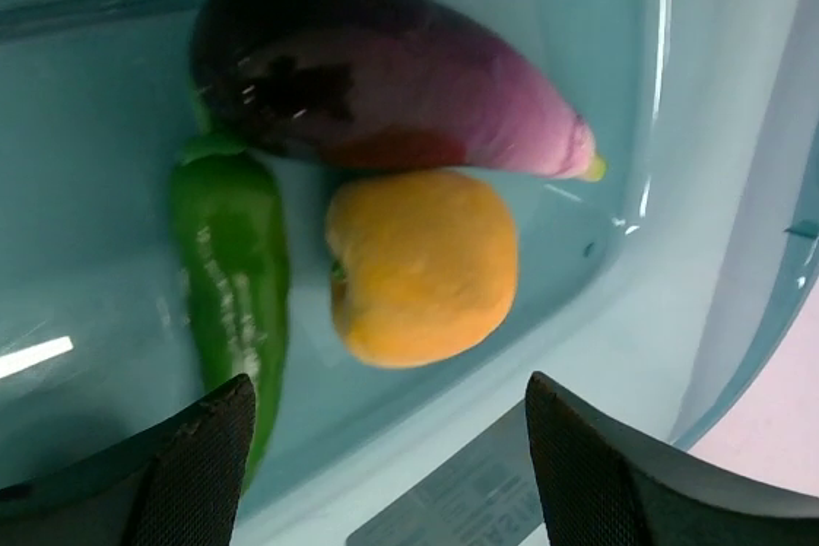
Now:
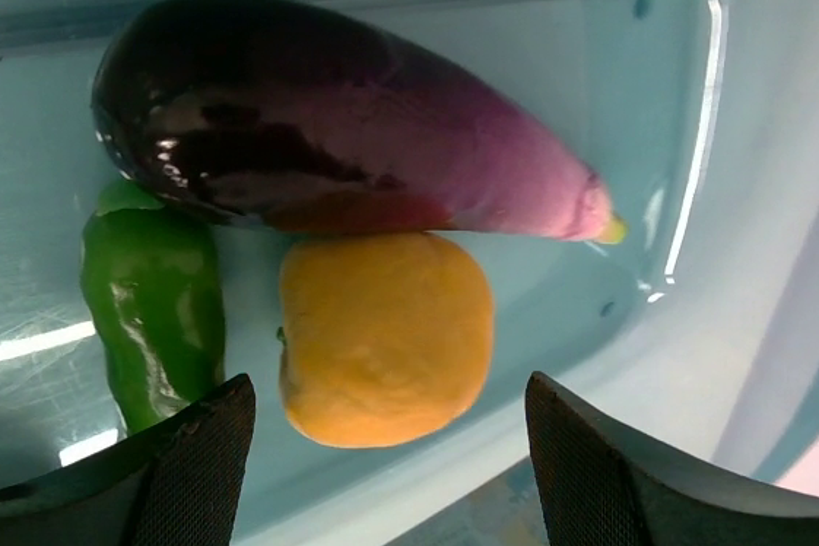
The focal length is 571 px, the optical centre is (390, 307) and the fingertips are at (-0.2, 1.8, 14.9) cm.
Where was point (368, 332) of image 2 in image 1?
[422, 249]
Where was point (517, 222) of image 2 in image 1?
[523, 157]
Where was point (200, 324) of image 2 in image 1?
[271, 259]
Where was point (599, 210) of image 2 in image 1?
[586, 145]
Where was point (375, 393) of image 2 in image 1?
[432, 305]
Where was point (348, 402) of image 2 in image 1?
[409, 315]
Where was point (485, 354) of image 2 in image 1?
[515, 267]
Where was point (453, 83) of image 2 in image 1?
[473, 33]
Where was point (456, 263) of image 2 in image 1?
[483, 189]
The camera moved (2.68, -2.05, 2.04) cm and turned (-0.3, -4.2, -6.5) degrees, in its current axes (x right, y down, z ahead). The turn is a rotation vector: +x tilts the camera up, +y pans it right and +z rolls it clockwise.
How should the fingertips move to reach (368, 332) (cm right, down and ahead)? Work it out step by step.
Match in image 1: (422, 249)
Lens distortion: small
Without the rotation = (422, 249) rotated by (0.3, 4.2, 6.5) degrees = (471, 252)
Parallax in x = 471 − 368 = 103 px
Pixels from centre = 471 − 390 = 81 px
Depth = (focal length × move right − pixels from centre × move ahead) ÷ parallax = (571 × 2.68 − 81 × 2.04) ÷ 103 = (1530.28 − 165.24) ÷ 103 = 1365.04 ÷ 103 = 13.3 cm
Right of the camera = (x − centre x) × depth ÷ focal length = (368 − 390) × 13.3 ÷ 571 = -0.5 cm
Down from the camera = (y − centre y) × depth ÷ focal length = (332 − 307) × 13.3 ÷ 571 = 0.6 cm
Offset = (right, down, depth) − fingertips = (-0.5, 0.6, 13.3) − (-0.2, 1.8, 14.9) = (-0.3, -1.2, -1.6) cm
Would closing now pinch that exact spot? no
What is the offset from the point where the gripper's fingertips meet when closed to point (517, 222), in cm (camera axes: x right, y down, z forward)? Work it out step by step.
Match in image 1: (523, 157)
Lens distortion: small
Without the rotation = (523, 157) rotated by (0.3, 4.2, 6.5) degrees = (585, 169)
Parallax in x = 585 − 517 = 68 px
Pixels from centre = 585 − 390 = 195 px
Depth = (focal length × move right − pixels from centre × move ahead) ÷ parallax = (571 × 2.68 − 195 × 2.04) ÷ 68 = (1530.28 − 397.8) ÷ 68 = 1132.48 ÷ 68 = 16.7 cm
Right of the camera = (x − centre x) × depth ÷ focal length = (517 − 390) × 16.7 ÷ 571 = 3.7 cm
Down from the camera = (y − centre y) × depth ÷ focal length = (222 − 307) × 16.7 ÷ 571 = -2.5 cm
Offset = (right, down, depth) − fingertips = (3.7, -2.5, 16.7) − (-0.2, 1.8, 14.9) = (3.9, -4.3, 1.8) cm
Would closing now pinch that exact spot? no
